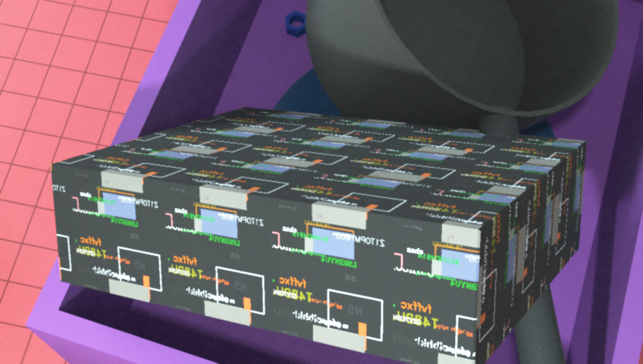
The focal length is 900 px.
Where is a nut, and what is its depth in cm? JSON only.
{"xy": [296, 18], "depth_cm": 66.9}
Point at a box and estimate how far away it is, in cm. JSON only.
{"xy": [328, 227], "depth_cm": 36.6}
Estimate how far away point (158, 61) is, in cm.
52.2
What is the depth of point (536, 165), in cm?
42.7
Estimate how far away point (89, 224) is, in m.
0.433
